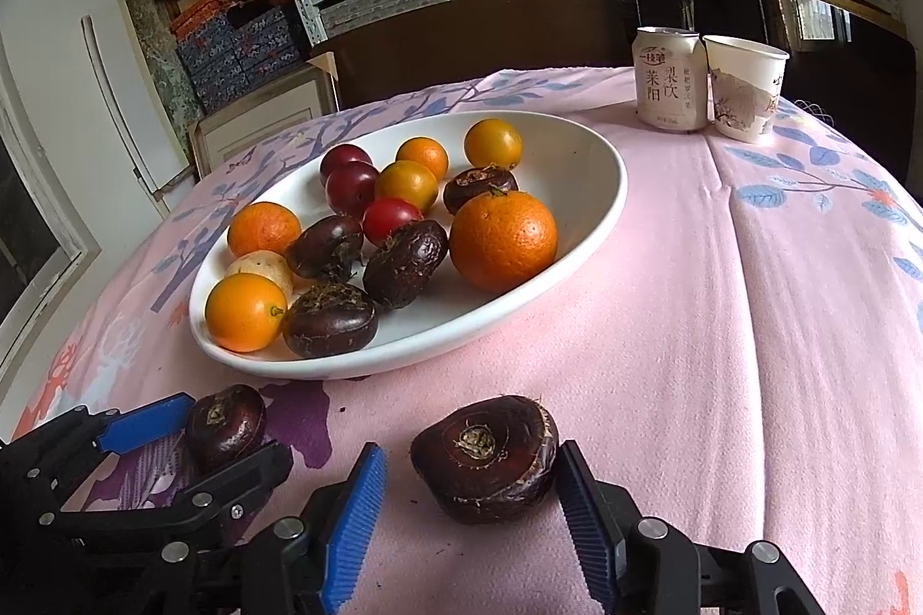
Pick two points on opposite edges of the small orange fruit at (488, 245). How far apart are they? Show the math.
Actual size ≈ 4.3 cm
Endpoints: (454, 265), (549, 211)
Apparent size = √((549 - 454)² + (265 - 211)²) = 109 px
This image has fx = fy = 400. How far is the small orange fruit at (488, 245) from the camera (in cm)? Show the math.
Depth = focal length × actual size / apparent size = 400 × 4.3 / 109 = 15.8 cm
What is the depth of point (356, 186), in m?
0.227
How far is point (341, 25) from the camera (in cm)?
86.6
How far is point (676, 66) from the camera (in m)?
0.224
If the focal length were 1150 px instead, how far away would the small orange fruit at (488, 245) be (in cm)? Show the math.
Depth = focal length × actual size / apparent size = 1150 × 4.3 / 109 = 45.4 cm
